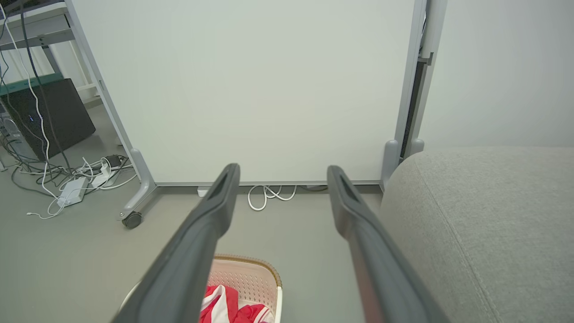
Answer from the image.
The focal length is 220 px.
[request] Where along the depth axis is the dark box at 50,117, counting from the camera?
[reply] Roughly 1376 mm from the viewpoint.
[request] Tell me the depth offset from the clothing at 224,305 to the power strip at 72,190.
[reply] My estimate is 570 mm.
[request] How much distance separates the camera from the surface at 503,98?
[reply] Estimated at 606 mm.
